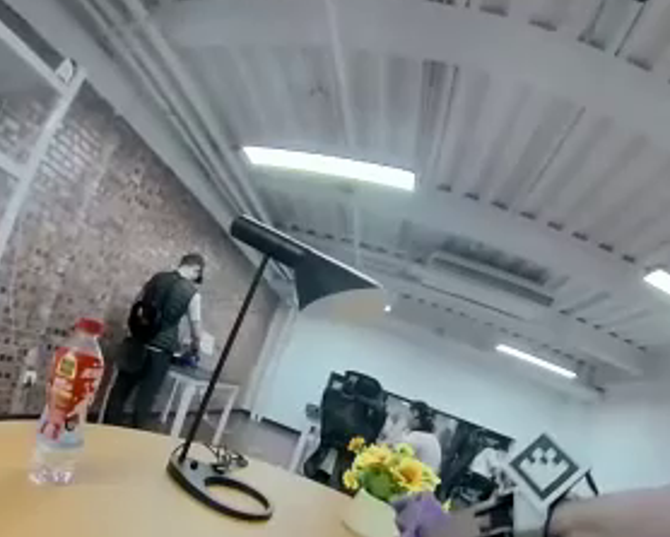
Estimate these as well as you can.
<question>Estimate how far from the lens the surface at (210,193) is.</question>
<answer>It's about 149.0 in away.</answer>
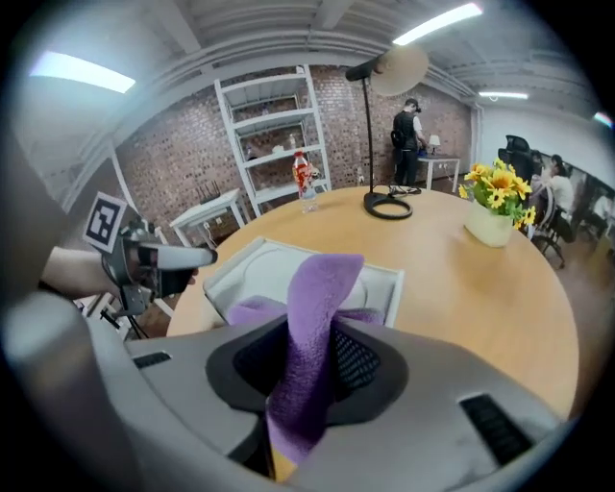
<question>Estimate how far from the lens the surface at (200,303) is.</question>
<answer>It's about 10.7 in away.</answer>
